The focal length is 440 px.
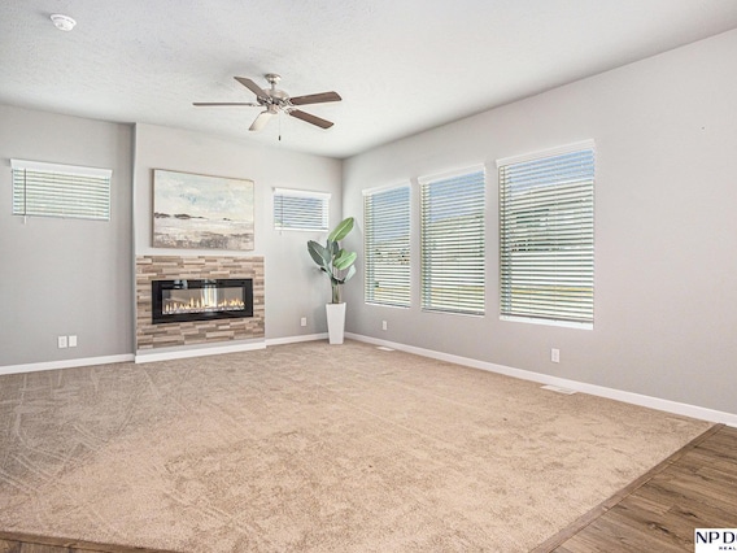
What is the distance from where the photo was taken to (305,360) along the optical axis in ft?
18.4

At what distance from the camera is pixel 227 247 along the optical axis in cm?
620

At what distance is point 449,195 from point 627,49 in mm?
2411

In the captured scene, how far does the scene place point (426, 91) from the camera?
4.49 m

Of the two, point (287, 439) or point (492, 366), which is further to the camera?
point (492, 366)

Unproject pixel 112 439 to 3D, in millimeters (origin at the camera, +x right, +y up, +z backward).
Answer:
(-1747, -1111, -3056)

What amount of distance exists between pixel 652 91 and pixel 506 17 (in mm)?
1519

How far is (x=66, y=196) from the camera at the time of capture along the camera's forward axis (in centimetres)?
532

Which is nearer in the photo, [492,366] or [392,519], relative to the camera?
[392,519]

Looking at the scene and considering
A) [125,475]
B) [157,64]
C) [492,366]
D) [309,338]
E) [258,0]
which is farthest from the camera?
[309,338]

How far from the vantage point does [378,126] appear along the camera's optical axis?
5.64 m

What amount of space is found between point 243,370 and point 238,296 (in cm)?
156

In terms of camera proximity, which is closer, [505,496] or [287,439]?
[505,496]

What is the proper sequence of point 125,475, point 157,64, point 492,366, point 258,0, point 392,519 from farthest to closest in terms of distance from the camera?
1. point 492,366
2. point 157,64
3. point 258,0
4. point 125,475
5. point 392,519

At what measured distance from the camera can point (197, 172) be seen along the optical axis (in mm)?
5988

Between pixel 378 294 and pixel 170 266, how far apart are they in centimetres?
292

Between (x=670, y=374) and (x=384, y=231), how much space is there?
4.05 meters

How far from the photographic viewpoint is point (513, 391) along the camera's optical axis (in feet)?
13.7

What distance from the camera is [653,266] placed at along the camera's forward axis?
369 cm

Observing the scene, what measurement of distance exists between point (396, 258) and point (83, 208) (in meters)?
4.02

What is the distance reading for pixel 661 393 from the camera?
3630 mm

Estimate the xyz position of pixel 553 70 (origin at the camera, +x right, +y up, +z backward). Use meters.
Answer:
(1.66, 1.84, -3.97)

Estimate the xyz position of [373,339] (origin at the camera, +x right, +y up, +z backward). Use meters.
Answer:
(0.07, -0.96, -6.80)
